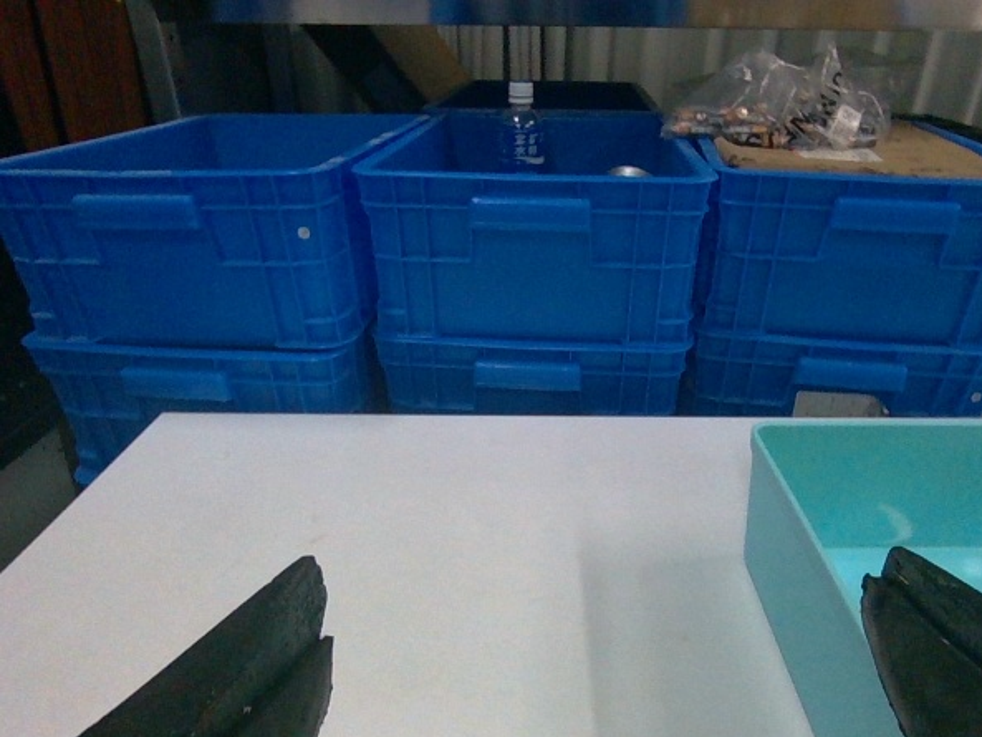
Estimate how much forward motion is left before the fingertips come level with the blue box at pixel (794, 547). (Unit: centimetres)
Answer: approximately 19.3 centimetres
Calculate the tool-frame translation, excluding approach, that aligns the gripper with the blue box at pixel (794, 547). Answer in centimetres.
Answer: right: 12.3 centimetres; down: 17.1 centimetres
